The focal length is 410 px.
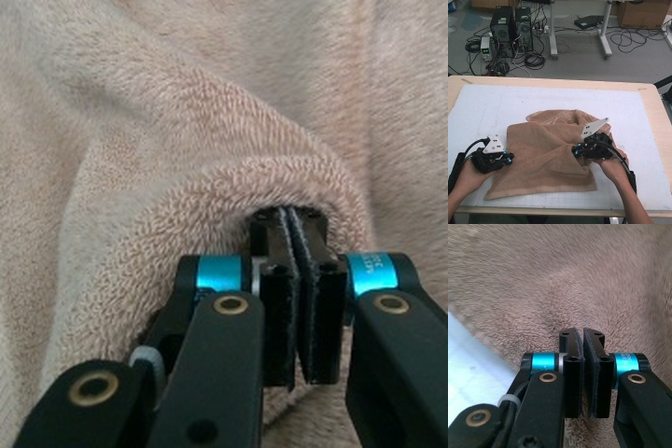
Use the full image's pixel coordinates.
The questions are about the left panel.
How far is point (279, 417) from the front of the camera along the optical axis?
0.348 ft

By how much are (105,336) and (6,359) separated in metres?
0.08

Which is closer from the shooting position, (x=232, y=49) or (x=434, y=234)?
(x=434, y=234)

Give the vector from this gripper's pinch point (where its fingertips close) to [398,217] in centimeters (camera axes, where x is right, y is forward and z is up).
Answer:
(5.6, 4.8, 1.1)

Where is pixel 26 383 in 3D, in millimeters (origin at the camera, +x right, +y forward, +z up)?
(-69, 144, -56)

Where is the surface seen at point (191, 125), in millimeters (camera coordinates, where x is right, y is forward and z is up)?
(-12, 156, 38)

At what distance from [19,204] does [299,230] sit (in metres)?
0.13

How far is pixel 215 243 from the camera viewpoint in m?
0.11

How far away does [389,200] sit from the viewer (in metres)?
0.16

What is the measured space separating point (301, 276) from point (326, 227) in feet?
0.08

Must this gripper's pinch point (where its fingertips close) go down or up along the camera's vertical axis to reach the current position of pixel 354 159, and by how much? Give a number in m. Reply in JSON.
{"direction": "up", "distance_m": 0.035}

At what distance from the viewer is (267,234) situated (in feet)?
0.32

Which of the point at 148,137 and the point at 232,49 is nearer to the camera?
the point at 148,137

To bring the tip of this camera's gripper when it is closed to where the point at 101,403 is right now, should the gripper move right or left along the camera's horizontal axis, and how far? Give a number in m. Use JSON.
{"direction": "left", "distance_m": 0.030}

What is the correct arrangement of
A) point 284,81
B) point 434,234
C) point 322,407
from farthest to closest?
point 284,81 > point 434,234 > point 322,407

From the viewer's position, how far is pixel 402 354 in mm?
60

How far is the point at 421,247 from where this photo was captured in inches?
5.96

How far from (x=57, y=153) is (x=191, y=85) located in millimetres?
70

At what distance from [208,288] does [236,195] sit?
1.39 inches

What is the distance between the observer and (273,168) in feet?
0.37

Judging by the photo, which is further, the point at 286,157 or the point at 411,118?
the point at 411,118

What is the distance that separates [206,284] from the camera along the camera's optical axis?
0.08 meters

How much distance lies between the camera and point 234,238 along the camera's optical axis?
115 millimetres

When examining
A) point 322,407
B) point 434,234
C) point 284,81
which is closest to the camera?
point 322,407

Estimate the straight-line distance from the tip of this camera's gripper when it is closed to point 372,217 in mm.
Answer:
71

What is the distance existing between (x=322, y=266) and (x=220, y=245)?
36 millimetres

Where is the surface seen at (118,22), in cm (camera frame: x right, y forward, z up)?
(-4.6, 18.0, 8.9)
